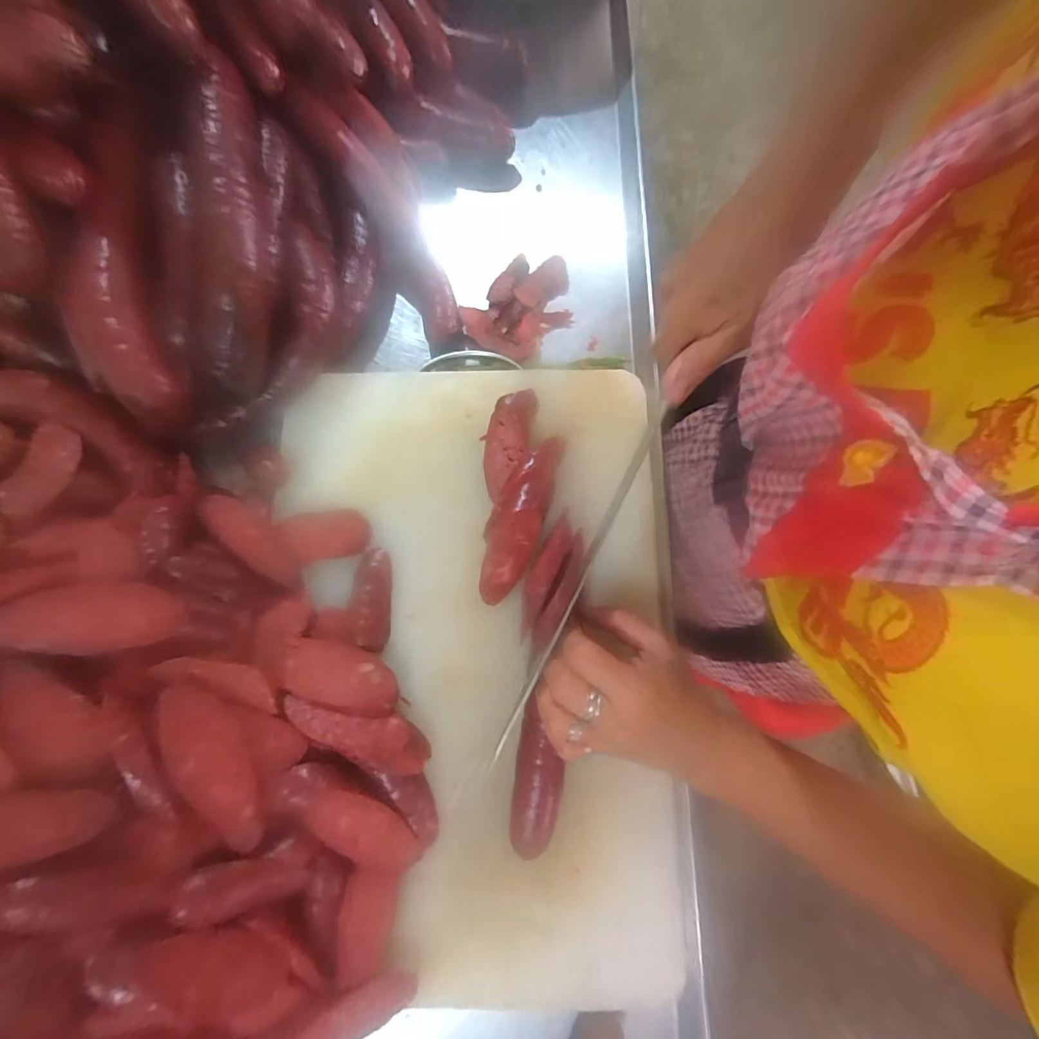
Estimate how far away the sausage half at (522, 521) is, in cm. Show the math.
Endpoints: (544, 439), (489, 605)
Physical size ≈ 13.0 cm
Size in pixels = √((544 − 489)² + (605 − 439)²) = 175 px
Focal length ≈ 490 px
Depth = focal length × physical size / size in pixels = 490 × 13.0 / 175 = 36.4 cm
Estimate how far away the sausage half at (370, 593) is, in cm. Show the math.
Endpoints: (371, 547), (368, 651)
Physical size ≈ 7.5 cm
Size in pixels = √((371 − 368)² + (651 − 547)²) = 104 px
Depth = focal length × physical size / size in pixels = 490 × 7.5 / 104 = 35.3 cm
